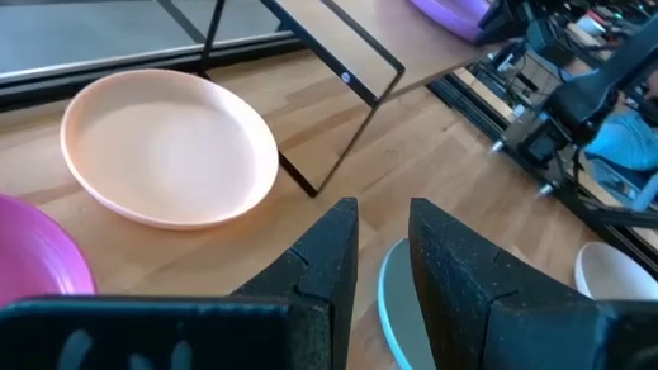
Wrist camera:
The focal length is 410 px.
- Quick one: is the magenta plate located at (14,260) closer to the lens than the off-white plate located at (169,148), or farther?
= closer
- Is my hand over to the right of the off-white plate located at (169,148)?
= Yes.
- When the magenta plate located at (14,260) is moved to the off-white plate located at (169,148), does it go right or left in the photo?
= right
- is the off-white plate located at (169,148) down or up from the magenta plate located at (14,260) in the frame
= up
